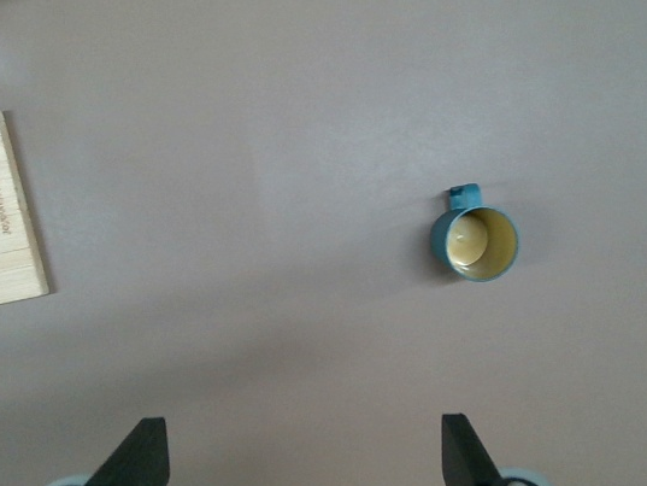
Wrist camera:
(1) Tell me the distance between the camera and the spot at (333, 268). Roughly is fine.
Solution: 61 centimetres
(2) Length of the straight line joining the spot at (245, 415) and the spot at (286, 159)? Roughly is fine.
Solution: 35 centimetres
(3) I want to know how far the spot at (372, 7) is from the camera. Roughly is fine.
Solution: 58 centimetres
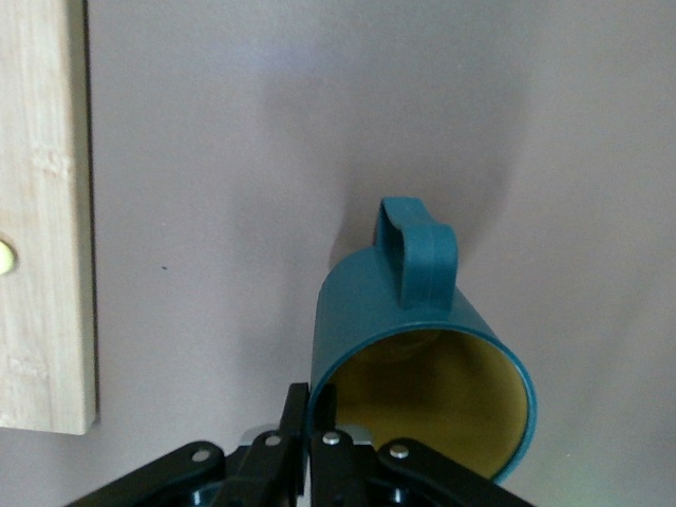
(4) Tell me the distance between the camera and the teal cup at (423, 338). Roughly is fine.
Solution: 23 centimetres
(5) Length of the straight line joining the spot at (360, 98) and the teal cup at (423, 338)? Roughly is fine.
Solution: 13 centimetres
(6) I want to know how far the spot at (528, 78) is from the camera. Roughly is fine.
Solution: 21 centimetres
